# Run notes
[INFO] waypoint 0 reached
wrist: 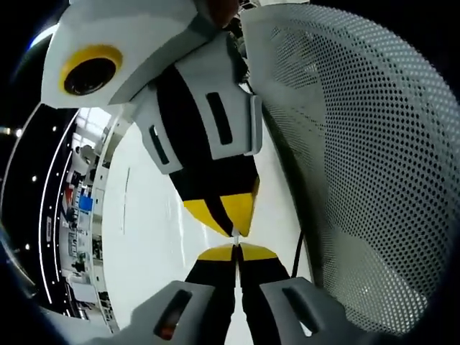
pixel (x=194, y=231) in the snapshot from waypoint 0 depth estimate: 24.6 centimeters
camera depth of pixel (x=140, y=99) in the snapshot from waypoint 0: 7.4 centimeters
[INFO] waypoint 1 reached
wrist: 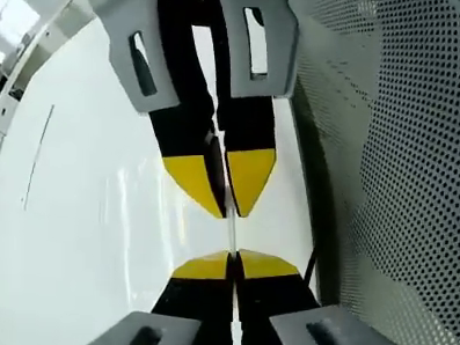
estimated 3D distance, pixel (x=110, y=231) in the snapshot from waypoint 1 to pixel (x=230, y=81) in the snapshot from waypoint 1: 25.6 centimeters
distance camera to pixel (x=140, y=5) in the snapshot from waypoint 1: 7.2 centimeters
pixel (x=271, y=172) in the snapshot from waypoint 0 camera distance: 20.5 centimeters
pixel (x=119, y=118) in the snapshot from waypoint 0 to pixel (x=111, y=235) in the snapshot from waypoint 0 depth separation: 183.6 centimeters
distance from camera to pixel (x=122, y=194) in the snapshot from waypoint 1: 28.3 centimeters
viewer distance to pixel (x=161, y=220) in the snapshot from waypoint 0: 30.9 centimeters
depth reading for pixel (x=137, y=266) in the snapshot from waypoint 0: 32.8 centimeters
